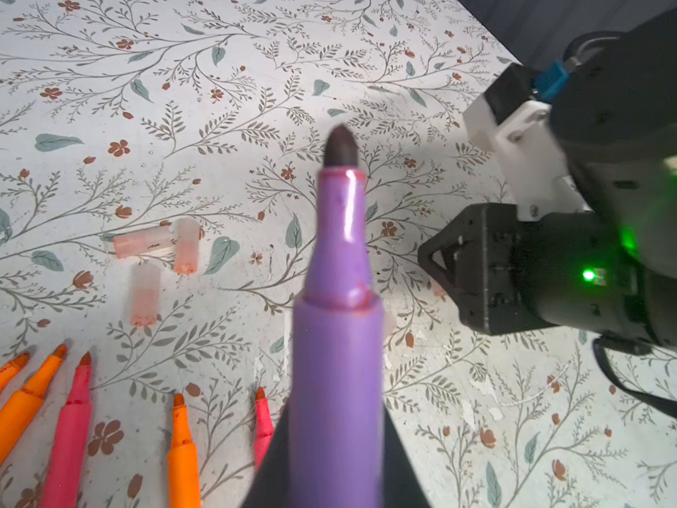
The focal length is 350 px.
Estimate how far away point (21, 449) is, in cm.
18.3
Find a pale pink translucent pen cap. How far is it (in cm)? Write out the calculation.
Location: (146, 285)
Edges: (143, 326), (148, 261)
Size in the image = sqrt((148 - 143)^2 + (326 - 261)^2) = 65 px
True size: about 4.1 cm
Distance = focal length * true size / size in the image = 350 * 4.1 / 65 = 22.1 cm
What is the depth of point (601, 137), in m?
0.104
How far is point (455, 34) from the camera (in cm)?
57.3
